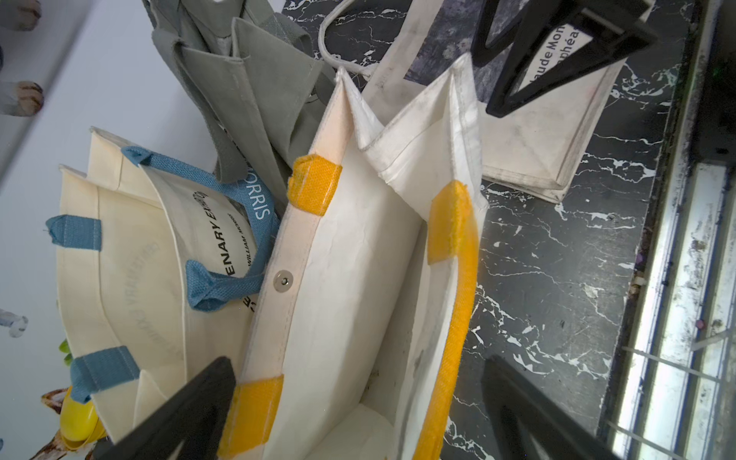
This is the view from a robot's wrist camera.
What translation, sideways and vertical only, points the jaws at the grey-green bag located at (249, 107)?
8.8 cm left; 7.3 cm up
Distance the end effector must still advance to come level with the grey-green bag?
approx. 16.0 cm
